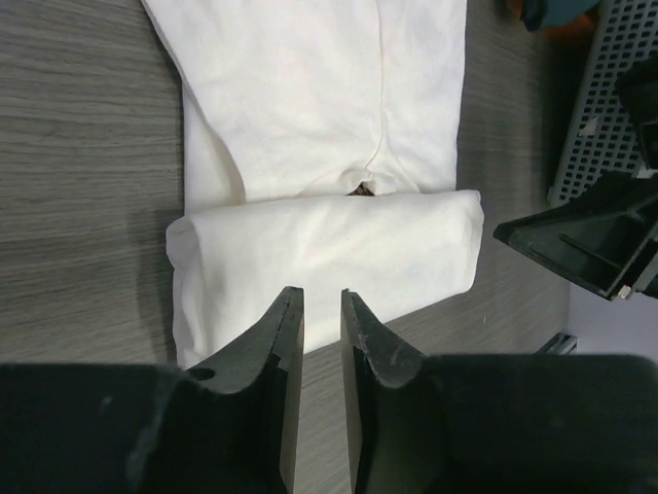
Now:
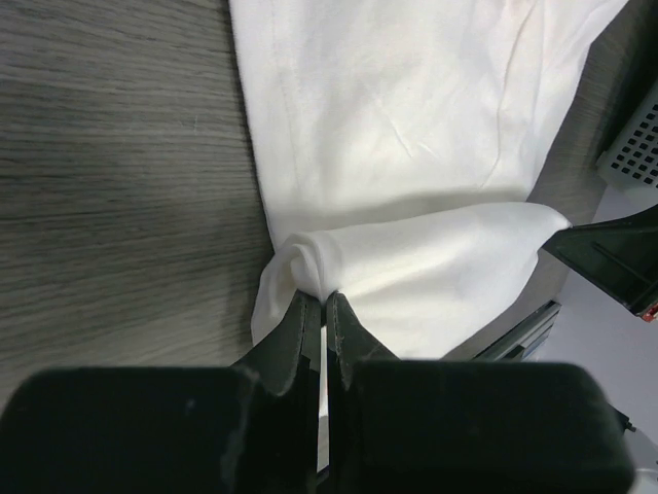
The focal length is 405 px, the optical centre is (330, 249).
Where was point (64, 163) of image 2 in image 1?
[62, 284]
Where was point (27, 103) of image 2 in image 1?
[37, 252]
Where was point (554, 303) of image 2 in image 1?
[569, 336]
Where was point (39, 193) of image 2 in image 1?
[48, 306]
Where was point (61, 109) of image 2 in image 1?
[57, 252]
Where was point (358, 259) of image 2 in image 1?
moved
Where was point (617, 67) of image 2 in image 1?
[527, 120]
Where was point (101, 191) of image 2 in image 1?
[88, 298]
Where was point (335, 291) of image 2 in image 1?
moved
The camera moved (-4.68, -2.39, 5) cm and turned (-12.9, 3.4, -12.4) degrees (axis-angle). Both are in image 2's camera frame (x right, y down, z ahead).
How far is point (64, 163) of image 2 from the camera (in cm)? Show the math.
In image 1: (62, 284)
Lens distortion: small
With the camera's turn undone = (62, 284) rotated by (12.9, -3.4, 12.4) degrees = (28, 127)
Shift in x = 28 − 64 = -36 px
Pixels from centre = 28 − 330 = -302 px
Depth = (focal length × move right − pixels from centre × move ahead) / shift = (405 × (-4.68) − (-302) × 5) / (-36) = (-1895.4 − (-1510)) / (-36) = -385.4 / (-36) = 10.7 cm
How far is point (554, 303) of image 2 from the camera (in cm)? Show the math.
In image 1: (569, 336)
Lens distortion: small
With the camera's turn undone = (569, 336) rotated by (12.9, -3.4, 12.4) degrees = (517, 286)
Shift in x = 517 − 554 = -37 px
Pixels from centre = 517 − 330 = 187 px
Depth = (focal length × move right − pixels from centre × move ahead) / shift = (405 × (-4.68) − 187 × 5) / (-37) = (-1895.4 − 935) / (-37) = -2830.4 / (-37) = 76.5 cm
